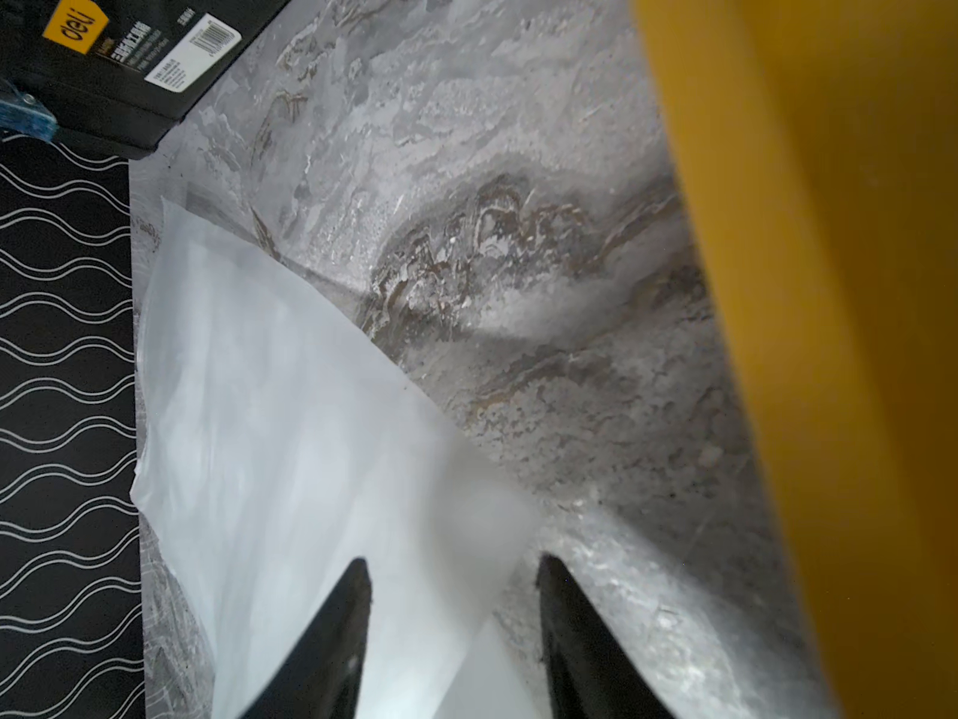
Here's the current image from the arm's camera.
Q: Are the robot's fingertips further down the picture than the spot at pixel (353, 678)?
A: no
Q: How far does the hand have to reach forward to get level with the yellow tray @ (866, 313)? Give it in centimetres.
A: 0.9
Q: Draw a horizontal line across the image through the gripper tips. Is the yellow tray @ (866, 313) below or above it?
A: above
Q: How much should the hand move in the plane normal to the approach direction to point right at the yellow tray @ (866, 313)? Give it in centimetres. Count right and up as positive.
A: [7.7, 6.0]
